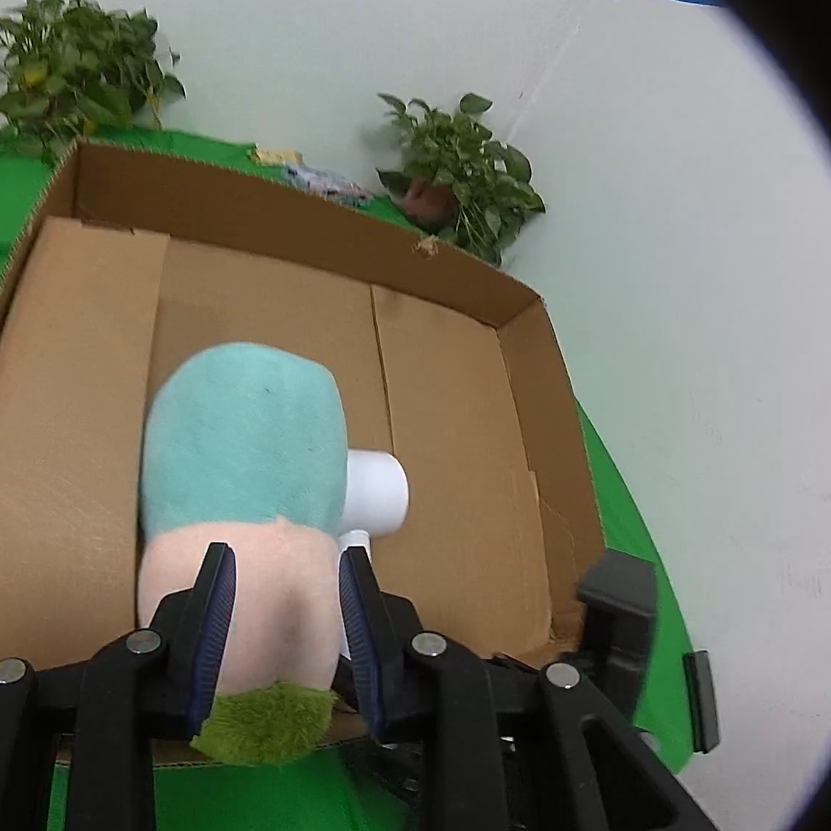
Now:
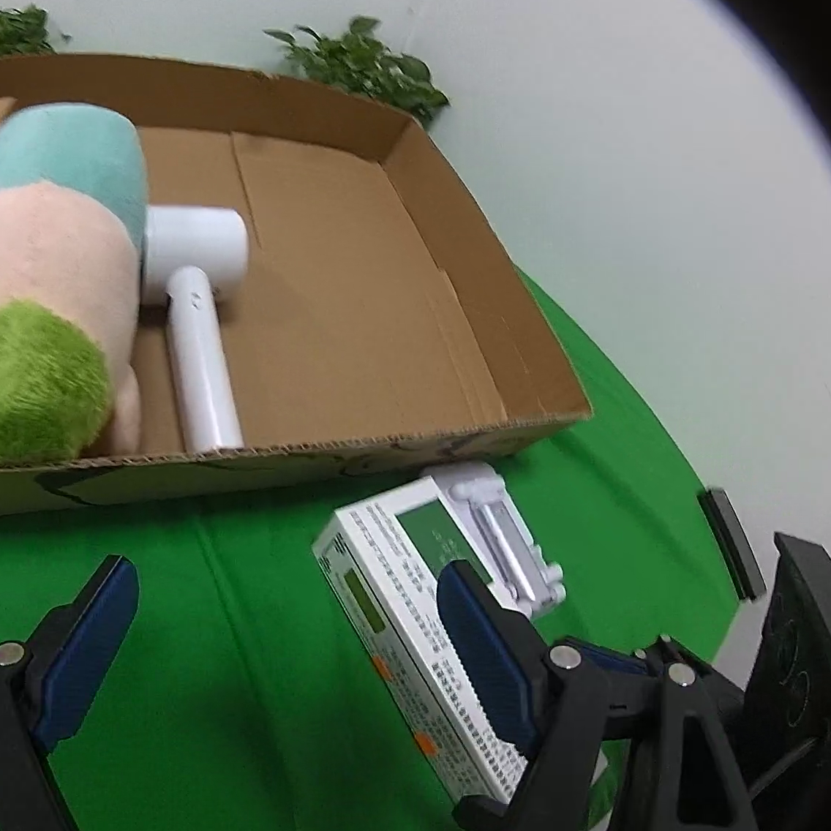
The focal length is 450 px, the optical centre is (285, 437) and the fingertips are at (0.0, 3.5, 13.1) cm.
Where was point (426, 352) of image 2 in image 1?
[510, 559]
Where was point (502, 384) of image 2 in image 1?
[555, 593]
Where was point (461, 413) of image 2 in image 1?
[517, 629]
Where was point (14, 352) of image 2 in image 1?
[285, 729]
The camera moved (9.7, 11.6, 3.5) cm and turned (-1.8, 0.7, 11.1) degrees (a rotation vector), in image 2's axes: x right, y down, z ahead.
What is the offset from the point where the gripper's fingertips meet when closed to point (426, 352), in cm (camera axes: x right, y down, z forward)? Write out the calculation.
Same point in image 1: (510, 559)
Lens distortion: too large to triangulate
Estimated depth ≈ 30.1 cm
Right of the camera ≈ 9.9 cm
Down from the camera ≈ -5.9 cm
From the fingertips = (right, down, depth) - fingertips = (9.9, -5.9, 30.1) - (0.0, 3.5, 13.1) = (9.9, -9.4, 17.0) cm
Between the fingers? no
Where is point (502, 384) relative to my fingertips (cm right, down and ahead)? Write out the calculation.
Same point in image 1: (555, 593)
Lens distortion: too large to triangulate
Estimated depth ≈ 30.0 cm
Right of the camera ≈ 15.9 cm
Down from the camera ≈ -3.9 cm
From the fingertips = (right, down, depth) - fingertips = (15.9, -3.9, 30.0) - (0.0, 3.5, 13.1) = (15.9, -7.4, 16.9) cm
Between the fingers? no
